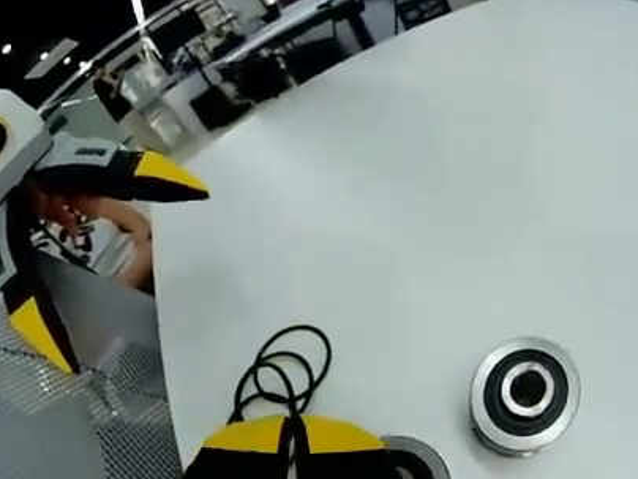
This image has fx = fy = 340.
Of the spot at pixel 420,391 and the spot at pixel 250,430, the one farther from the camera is the spot at pixel 420,391.
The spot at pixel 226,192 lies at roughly 33.9 cm from the camera.
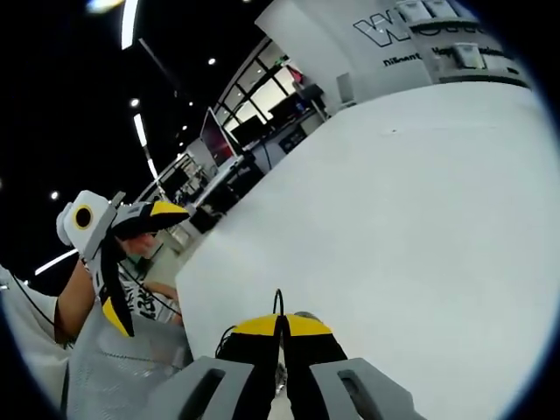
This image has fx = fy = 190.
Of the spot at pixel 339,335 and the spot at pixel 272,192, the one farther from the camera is the spot at pixel 272,192.
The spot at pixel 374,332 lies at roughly 11.7 cm from the camera.
